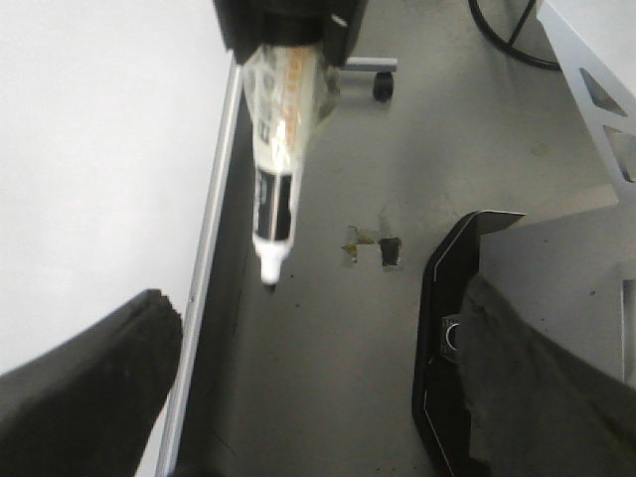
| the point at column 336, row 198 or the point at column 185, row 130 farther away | the point at column 336, row 198 |
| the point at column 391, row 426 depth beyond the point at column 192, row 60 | 20.8 in |
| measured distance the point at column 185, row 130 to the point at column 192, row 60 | 2.7 in |
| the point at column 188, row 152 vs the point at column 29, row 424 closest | the point at column 29, row 424 |
